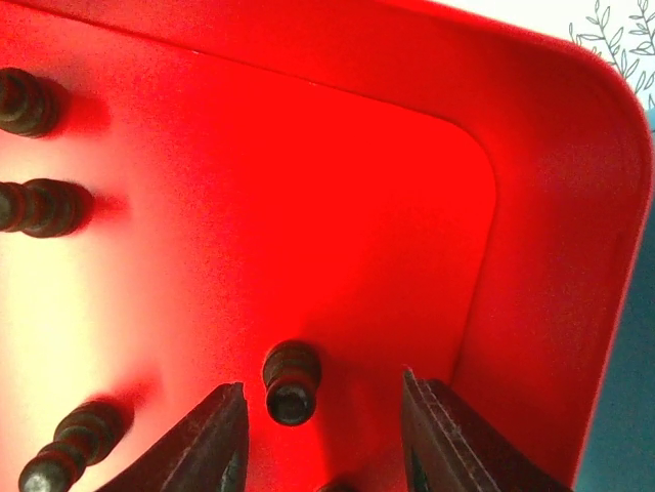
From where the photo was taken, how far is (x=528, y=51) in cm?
6.8

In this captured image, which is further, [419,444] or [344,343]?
[344,343]

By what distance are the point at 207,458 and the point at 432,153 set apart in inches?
3.63

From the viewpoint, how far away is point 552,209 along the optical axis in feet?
0.309

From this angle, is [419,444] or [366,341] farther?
[366,341]

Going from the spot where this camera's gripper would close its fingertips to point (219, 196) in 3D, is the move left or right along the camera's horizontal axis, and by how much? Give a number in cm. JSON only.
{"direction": "left", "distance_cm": 3.1}

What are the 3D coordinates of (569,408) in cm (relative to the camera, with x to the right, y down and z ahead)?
(4.3, 2.9, 7.7)

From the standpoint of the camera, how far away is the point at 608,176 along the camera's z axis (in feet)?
0.252

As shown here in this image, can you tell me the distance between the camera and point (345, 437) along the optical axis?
0.410ft

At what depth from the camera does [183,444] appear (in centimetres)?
6.5

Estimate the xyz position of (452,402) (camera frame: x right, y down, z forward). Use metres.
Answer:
(0.023, 0.028, 0.078)

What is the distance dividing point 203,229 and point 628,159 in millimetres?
96

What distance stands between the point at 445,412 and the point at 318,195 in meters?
0.066

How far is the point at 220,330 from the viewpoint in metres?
0.121

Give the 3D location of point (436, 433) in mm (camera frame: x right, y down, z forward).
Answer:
(18, 31, 72)

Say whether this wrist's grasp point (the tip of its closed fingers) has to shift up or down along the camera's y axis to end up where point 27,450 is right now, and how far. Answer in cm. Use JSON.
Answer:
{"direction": "down", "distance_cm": 2.1}

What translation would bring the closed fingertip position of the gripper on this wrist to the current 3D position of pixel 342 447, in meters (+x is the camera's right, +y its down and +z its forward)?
(0.003, 0.023, 0.030)

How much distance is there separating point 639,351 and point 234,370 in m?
0.099

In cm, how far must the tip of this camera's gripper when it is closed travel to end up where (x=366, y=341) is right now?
3.1

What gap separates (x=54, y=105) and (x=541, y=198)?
0.122m

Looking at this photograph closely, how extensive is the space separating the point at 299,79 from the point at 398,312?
6.9cm

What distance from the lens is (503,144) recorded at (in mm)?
111

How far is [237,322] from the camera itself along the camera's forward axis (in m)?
0.121

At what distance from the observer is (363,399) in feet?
0.410

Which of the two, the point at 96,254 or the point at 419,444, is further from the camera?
the point at 96,254
